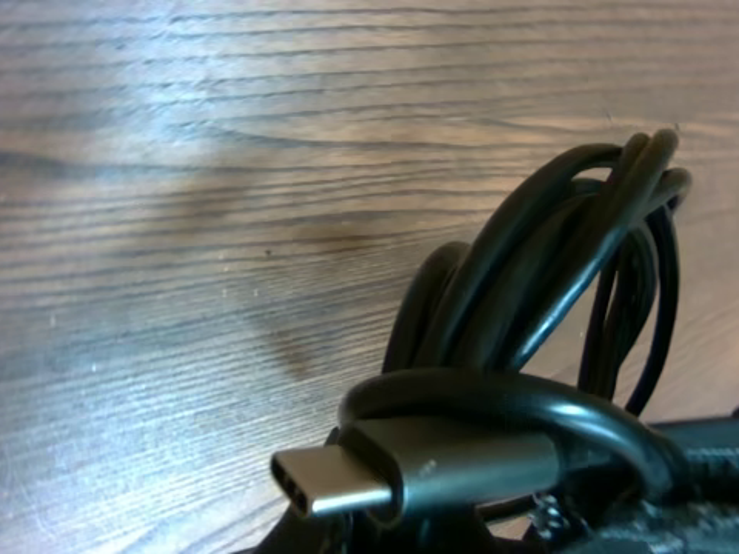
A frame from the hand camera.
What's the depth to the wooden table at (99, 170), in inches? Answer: 6.8 in
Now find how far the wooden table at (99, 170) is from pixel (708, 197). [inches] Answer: 16.0 in
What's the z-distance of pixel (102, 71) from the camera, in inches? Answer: 6.5 in
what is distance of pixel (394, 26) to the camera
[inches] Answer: 8.3 in
